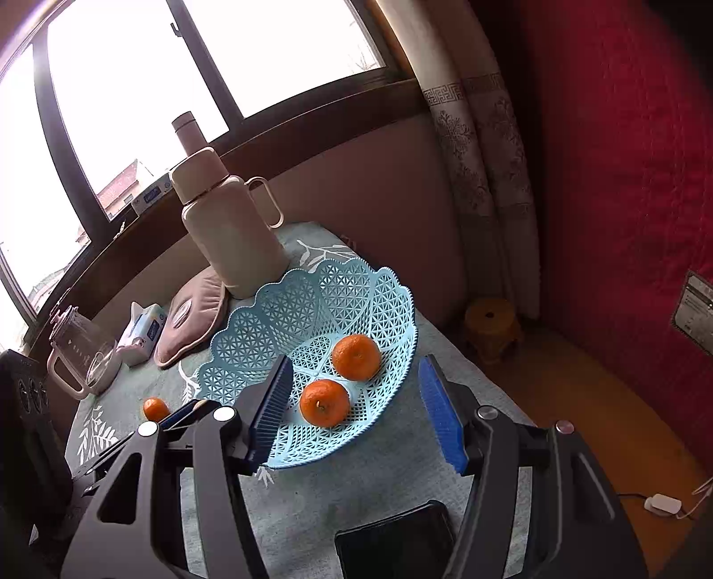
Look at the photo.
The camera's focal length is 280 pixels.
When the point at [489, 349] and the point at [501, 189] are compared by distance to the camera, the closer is the point at [501, 189].
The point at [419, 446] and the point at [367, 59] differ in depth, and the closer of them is the point at [419, 446].
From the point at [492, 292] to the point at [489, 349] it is 21 cm.
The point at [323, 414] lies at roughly 19 cm from the camera.
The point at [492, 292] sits 93 cm from the camera.
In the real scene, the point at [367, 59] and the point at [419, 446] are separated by 100 cm, point to point.
